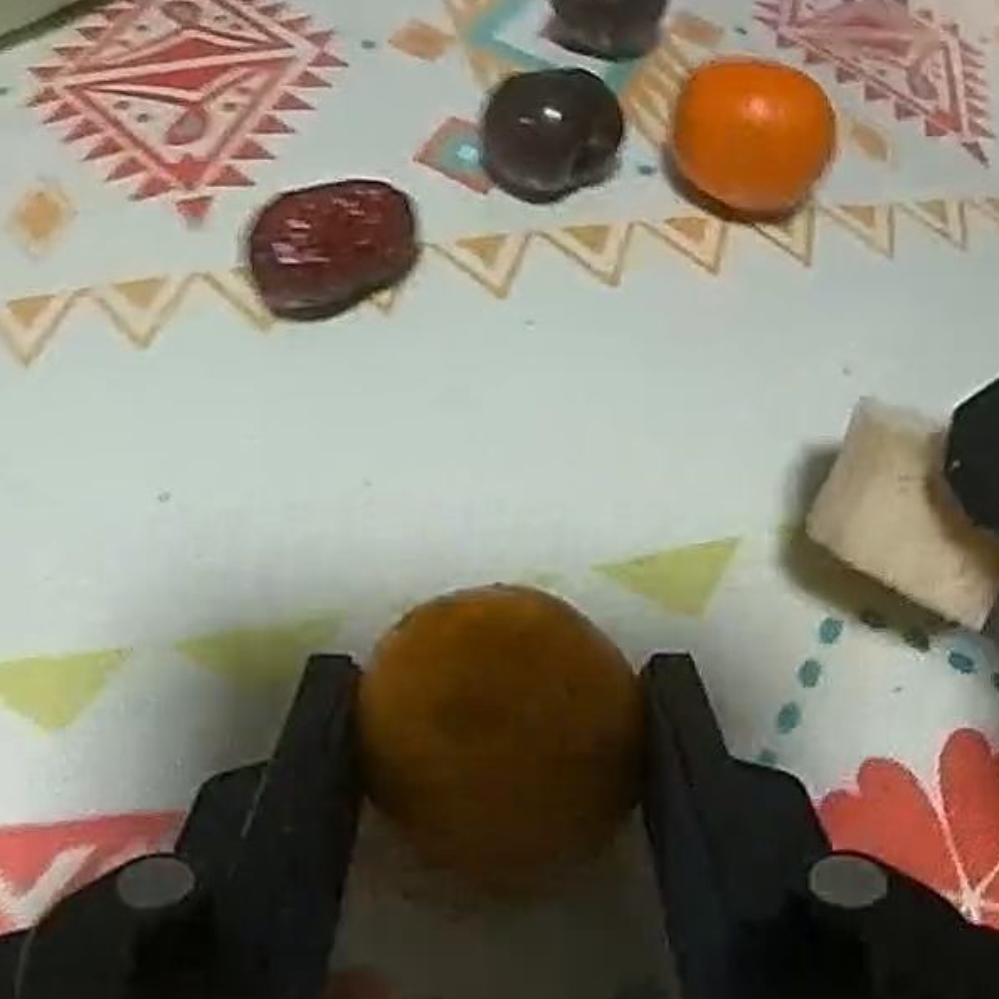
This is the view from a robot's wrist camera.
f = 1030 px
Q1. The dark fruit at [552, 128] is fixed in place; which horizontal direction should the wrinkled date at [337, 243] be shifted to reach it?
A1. right

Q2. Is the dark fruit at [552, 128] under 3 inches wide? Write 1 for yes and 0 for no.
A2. 1

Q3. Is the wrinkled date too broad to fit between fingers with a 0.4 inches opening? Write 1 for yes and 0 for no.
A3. 1

